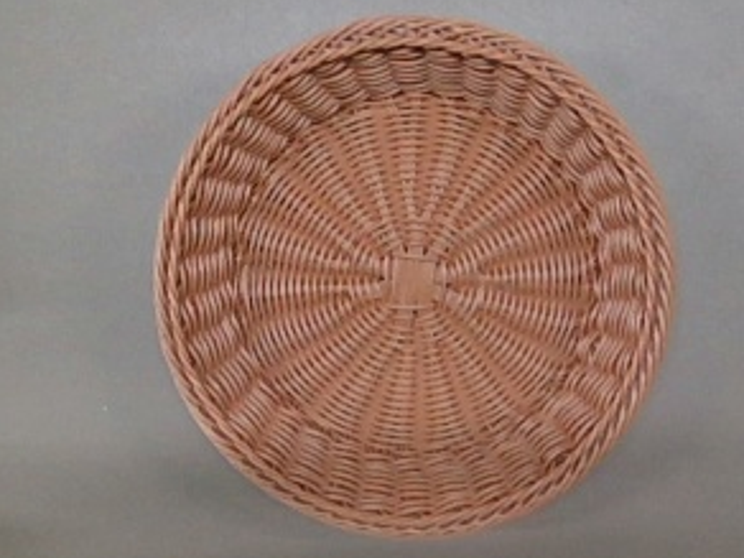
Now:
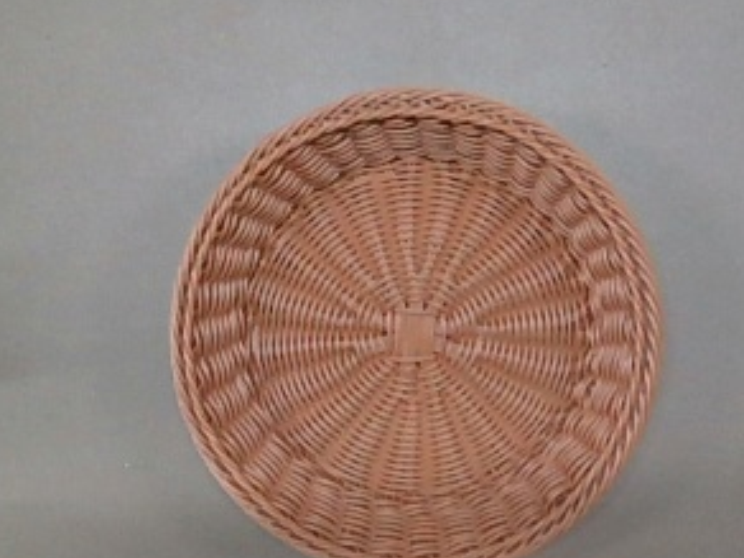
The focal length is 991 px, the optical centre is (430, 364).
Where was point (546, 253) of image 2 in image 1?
[555, 200]
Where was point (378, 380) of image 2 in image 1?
[372, 328]
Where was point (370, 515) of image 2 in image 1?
[359, 469]
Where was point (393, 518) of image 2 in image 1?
[383, 473]
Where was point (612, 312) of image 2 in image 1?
[622, 265]
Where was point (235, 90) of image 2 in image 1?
[230, 12]
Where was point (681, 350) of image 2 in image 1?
[691, 308]
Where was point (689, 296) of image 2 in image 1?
[702, 252]
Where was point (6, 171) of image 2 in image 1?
out of view
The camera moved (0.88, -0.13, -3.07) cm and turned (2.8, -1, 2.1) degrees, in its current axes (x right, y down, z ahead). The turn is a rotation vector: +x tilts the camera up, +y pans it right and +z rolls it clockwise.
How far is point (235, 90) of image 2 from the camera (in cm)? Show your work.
Match in image 1: (230, 12)
Lens distortion: small
Corrected for the turn = (230, 12) rotated by (-2.8, 1, -2.1) degrees = (239, 74)
Parallax in y = 74 - 90 = -16 px
Pixels from centre = 74 - 364 = -290 px
Depth = (focal length * move down - pixels from centre * move ahead) / parallax = (991 * (-0.13) - (-290) * (-3.07)) / (-16) = (-128.83 - 890.3) / (-16) = -1019.13 / (-16) = 63.7 cm
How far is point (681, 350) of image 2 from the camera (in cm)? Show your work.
Match in image 1: (691, 308)
Lens distortion: small
Corrected for the turn = (691, 308) rotated by (-2.8, 1, -2.1) degrees = (708, 346)
Parallax in x = 708 - 681 = 27 px
Pixels from centre = 708 - 430 = 278 px
Depth = (focal length * move right - pixels from centre * move ahead) / parallax = (991 * 0.88 - 278 * (-3.07)) / 27 = (872.08 - (-853.46)) / 27 = 1725.54 / 27 = 63.9 cm
